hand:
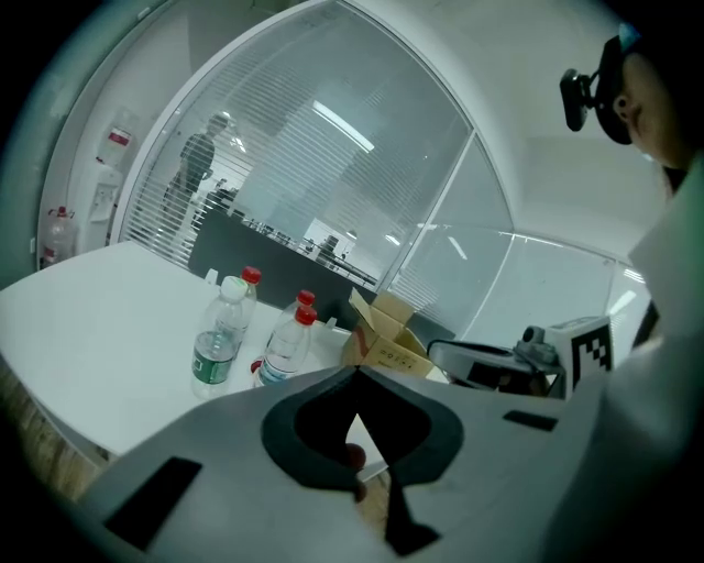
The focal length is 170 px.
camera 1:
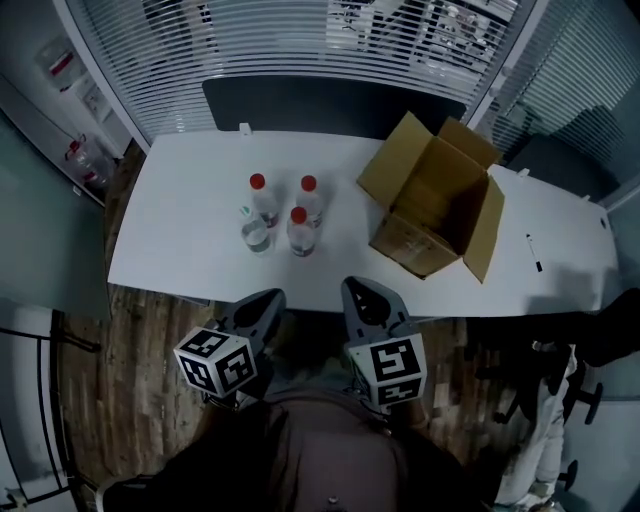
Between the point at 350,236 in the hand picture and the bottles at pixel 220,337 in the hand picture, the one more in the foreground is the bottles at pixel 220,337 in the hand picture.
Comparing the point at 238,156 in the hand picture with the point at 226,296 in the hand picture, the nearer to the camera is the point at 226,296 in the hand picture.
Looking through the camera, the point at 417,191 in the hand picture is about 0.805 m away.
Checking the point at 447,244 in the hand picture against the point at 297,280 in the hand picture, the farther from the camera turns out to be the point at 447,244 in the hand picture.
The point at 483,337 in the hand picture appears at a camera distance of 1.411 m.
